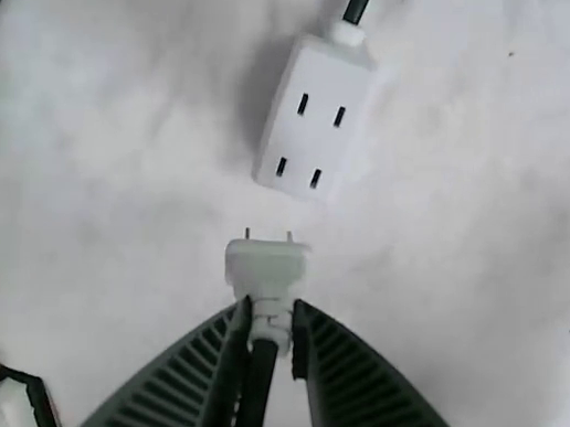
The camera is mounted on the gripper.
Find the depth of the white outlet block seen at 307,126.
It's 16.1 cm away.
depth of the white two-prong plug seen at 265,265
13.3 cm.
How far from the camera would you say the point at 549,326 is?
About 20.9 cm from the camera.
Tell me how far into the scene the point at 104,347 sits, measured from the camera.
Roughly 23.4 cm from the viewpoint.
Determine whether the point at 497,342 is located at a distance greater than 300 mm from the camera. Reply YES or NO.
NO
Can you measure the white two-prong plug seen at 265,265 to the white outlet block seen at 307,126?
Around 5.1 cm.
